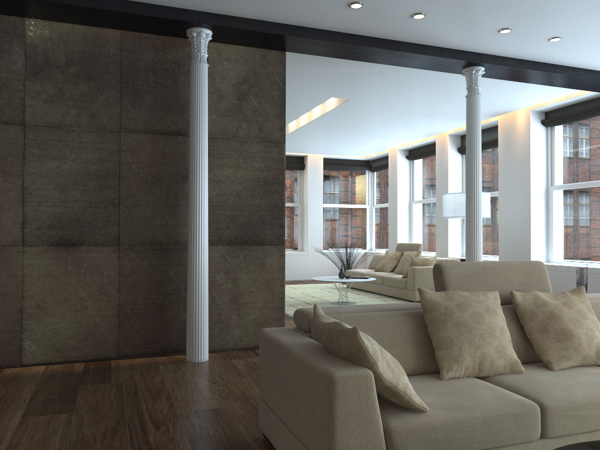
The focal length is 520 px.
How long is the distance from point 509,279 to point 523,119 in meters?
5.76

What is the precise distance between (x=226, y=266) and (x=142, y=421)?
2.00m

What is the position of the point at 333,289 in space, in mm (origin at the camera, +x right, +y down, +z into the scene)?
(660, 1269, 10181)

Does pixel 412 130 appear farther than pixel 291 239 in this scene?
No

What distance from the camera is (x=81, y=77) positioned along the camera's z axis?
448 cm

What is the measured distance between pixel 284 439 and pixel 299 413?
27 cm

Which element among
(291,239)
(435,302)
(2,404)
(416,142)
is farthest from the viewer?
(291,239)

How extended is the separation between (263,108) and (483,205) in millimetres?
4072

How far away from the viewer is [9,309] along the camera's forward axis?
427 centimetres

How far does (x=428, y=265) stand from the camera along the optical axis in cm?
845

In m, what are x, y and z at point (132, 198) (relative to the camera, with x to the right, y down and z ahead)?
(-1.49, -0.23, 4.61)

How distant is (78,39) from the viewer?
4475 millimetres

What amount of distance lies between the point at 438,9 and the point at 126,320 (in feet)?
12.4

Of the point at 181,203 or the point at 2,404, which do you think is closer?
the point at 2,404

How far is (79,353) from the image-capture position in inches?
175

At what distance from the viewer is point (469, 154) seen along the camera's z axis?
5564 millimetres

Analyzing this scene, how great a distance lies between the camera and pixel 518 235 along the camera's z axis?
8.11 metres

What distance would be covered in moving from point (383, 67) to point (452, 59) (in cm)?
85

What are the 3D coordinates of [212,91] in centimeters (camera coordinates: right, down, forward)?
(-82, -126, 487)

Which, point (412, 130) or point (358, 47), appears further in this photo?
point (412, 130)

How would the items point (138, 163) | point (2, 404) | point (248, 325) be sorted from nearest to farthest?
point (2, 404), point (138, 163), point (248, 325)

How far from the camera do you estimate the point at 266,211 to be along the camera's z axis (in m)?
5.03

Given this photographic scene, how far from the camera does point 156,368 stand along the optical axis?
4.25 metres
